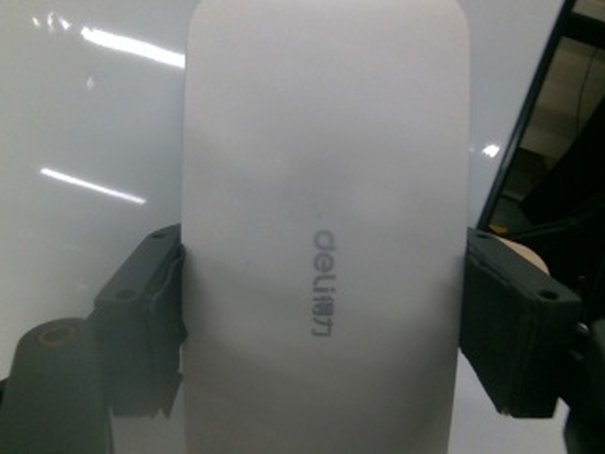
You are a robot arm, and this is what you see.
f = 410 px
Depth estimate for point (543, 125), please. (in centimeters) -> around 140.4 cm
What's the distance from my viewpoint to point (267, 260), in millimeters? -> around 85 mm
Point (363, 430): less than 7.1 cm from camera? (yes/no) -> no
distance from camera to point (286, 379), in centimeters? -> around 8.7 cm
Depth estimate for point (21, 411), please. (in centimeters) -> around 4.9 cm
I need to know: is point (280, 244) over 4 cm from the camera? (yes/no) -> yes
